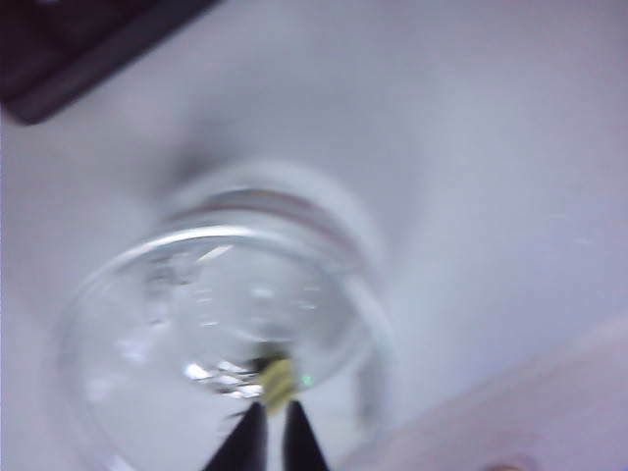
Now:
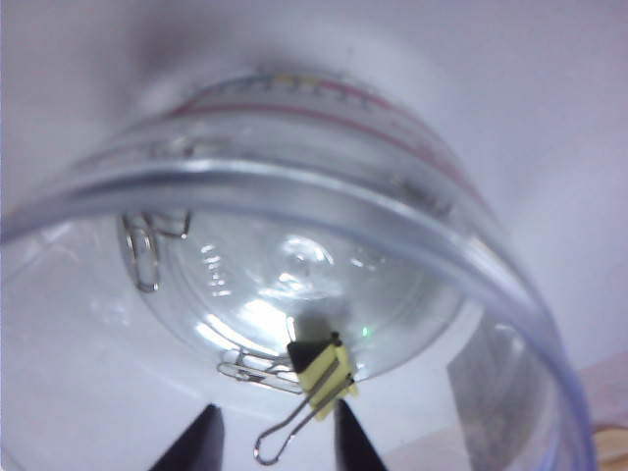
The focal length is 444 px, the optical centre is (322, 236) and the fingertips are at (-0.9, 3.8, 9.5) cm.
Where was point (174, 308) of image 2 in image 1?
[175, 343]
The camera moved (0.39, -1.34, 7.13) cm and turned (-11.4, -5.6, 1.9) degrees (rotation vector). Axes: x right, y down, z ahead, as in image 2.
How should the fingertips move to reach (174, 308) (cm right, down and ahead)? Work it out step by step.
In image 1: (175, 343)
Lens distortion: small
Corrected for the turn = (175, 343) rotated by (11.4, 5.6, -1.9) degrees = (227, 255)
Parallax in x = 227 - 174 = 53 px
Pixels from centre = 227 - 322 = -95 px
Depth = (focal length * move right - pixels from centre * move ahead) / parallax = (444 * 0.39 - (-95) * 7.13) / 53 = (173.16 - (-677.35)) / 53 = 850.51 / 53 = 16.0 cm
Right of the camera = (x - centre x) * depth / focal length = (174 - 322) * 16.0 / 444 = -5.3 cm
Down from the camera = (y - centre y) * depth / focal length = (308 - 236) * 16.0 / 444 = 2.6 cm
Offset = (right, down, depth) - fingertips = (-5.3, 2.6, 16.0) - (-0.9, 3.8, 9.5) = (-4.4, -1.2, 6.5) cm
Is that point where the fingertips would close? no
